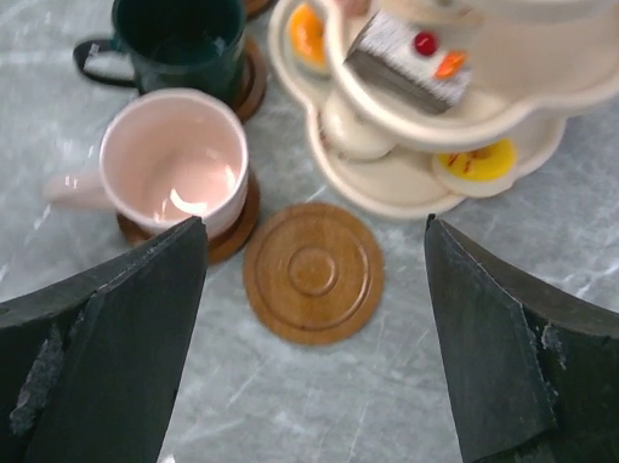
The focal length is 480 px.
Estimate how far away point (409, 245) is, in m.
0.397
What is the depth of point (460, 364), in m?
0.107
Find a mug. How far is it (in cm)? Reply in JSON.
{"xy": [172, 153], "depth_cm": 36.8}
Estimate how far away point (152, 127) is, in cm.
32.1
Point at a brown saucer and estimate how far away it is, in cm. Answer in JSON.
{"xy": [313, 278], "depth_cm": 37.0}
